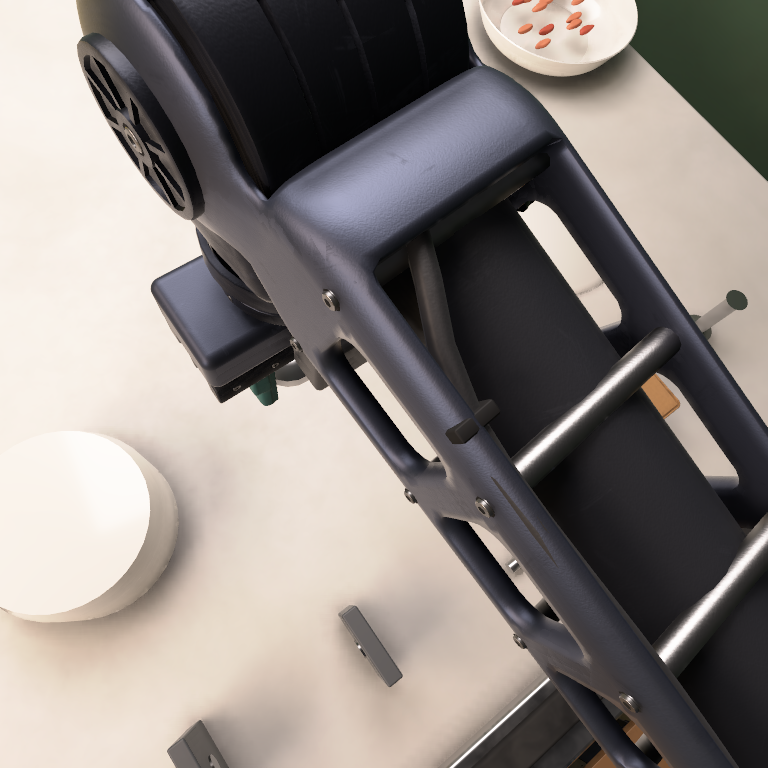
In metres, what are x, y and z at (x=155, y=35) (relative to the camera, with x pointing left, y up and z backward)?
(0.046, 0.070, -0.122)

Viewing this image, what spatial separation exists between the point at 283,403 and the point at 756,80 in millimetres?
1749

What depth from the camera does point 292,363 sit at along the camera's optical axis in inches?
14.52

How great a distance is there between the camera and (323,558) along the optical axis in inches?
37.93

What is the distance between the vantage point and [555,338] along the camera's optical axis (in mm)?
148

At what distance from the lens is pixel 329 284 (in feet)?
0.433

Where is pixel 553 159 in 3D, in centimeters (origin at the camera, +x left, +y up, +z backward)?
(-4.2, 5.6, -15.1)

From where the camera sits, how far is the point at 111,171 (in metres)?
1.156

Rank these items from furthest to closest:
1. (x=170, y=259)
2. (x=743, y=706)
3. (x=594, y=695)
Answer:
(x=170, y=259) > (x=594, y=695) > (x=743, y=706)

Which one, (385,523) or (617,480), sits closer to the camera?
(617,480)

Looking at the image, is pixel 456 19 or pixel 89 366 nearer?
pixel 456 19

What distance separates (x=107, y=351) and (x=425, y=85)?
3.306 ft

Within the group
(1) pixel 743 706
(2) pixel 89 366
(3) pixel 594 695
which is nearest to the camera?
(1) pixel 743 706

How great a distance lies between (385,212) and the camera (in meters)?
0.130

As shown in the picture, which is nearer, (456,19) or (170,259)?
(456,19)

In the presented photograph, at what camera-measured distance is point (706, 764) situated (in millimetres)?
139

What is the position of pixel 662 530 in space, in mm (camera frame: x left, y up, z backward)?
(-68, -36, -150)

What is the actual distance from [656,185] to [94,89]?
1357 millimetres

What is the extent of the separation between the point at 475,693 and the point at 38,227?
1.084 metres

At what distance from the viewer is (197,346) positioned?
0.799ft

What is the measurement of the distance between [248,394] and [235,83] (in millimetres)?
942

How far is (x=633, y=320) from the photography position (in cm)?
16.4

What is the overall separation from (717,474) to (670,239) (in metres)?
0.486
